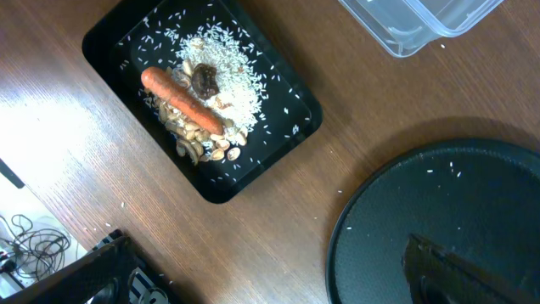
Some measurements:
Estimate depth: the flat black tray at (292,118). I need it in cm.
37.2 centimeters
Please compute the straight-line distance between the spot at (299,237) and the flat black tray at (292,118). I need it in cm.
16.8 centimeters
Estimate the real-world distance between the orange carrot at (182,99) and the spot at (42,200). I need it in cm.
26.4 centimeters
Estimate the camera's range to the orange carrot at (182,99). I need it in cm.
34.8 centimeters
